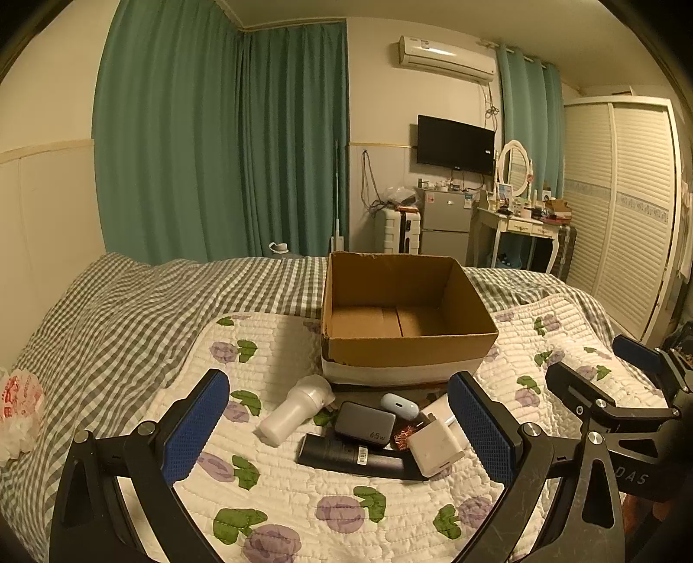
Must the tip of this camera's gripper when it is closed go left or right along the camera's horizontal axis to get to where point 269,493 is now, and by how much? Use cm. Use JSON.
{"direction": "left", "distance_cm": 6.4}

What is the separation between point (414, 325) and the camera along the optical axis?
451mm

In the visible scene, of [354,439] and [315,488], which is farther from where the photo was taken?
[354,439]

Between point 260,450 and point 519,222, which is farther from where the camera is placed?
point 519,222

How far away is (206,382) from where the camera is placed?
3.64 inches

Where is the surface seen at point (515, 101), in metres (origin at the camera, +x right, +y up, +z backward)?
(1.668, 1.826, -1.547)

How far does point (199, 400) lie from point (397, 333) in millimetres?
384

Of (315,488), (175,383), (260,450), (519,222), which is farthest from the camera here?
(519,222)

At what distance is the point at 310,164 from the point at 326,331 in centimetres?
211.5

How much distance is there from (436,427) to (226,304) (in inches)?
15.56

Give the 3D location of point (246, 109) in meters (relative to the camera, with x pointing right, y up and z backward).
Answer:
(-0.768, 1.590, -1.761)

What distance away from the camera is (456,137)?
1791 mm

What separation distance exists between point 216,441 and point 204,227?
62.09 inches

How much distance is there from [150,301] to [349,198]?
1983 millimetres

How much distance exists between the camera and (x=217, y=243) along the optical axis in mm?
1697

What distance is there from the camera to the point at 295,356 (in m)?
0.382

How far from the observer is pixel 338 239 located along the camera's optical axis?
2320 millimetres

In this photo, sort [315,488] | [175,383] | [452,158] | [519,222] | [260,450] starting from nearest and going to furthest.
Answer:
[315,488]
[260,450]
[175,383]
[519,222]
[452,158]

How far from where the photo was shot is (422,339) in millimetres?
279

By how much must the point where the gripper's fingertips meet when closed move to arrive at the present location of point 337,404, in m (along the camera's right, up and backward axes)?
(0.001, -0.106, -0.199)

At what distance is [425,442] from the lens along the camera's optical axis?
0.809ft

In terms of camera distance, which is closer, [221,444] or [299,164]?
[221,444]

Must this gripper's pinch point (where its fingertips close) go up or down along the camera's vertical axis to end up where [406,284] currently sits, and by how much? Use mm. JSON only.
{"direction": "up", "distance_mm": 56}

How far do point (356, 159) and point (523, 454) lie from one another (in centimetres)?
229.3

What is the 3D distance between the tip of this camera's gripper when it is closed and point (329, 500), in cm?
18.2

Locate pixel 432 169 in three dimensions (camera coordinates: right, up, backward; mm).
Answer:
(809, 1077, -1978)

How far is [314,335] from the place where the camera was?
16.68 inches
